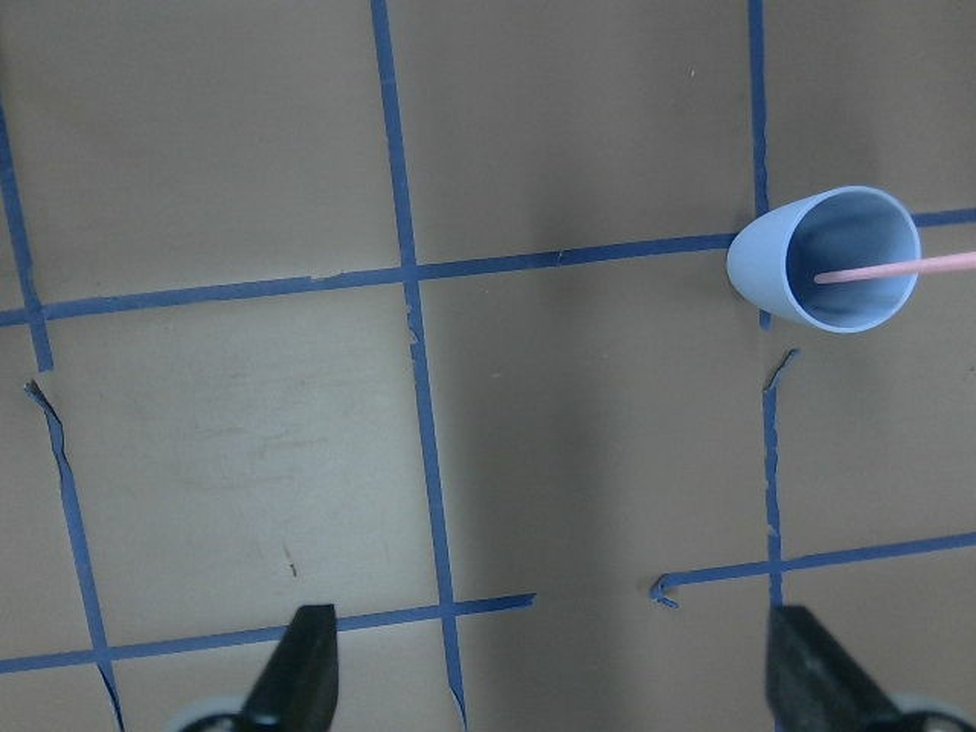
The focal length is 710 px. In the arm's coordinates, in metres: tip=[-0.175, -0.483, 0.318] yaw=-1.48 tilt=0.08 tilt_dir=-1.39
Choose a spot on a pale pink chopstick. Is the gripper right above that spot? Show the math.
Pale pink chopstick: pixel (937, 263)
Where the gripper would land: (474, 404)
Gap right in the picture: about 0.236 m
Gap up in the picture: about 0.086 m
Picture right, in the arm's axes = (cos(yaw), sin(yaw)) = (cos(-1.48), sin(-1.48)) = (0.091, -0.996)
Picture up, in the arm's axes = (-sin(yaw), cos(yaw)) = (0.996, 0.091)
Move = gap right * picture right + gap up * picture up = 0.236 * (0.091, -0.996) + 0.086 * (0.996, 0.091) = (0.107, -0.227) m
New position = tip + move = (-0.175, -0.483) + (0.107, -0.227) = (-0.068, -0.710) m
Length of the move = sqrt(0.107^2 + (-0.227)^2) = 0.251 m
Lined up (within 0.02 m)? 0.251 >= 0.02, so no
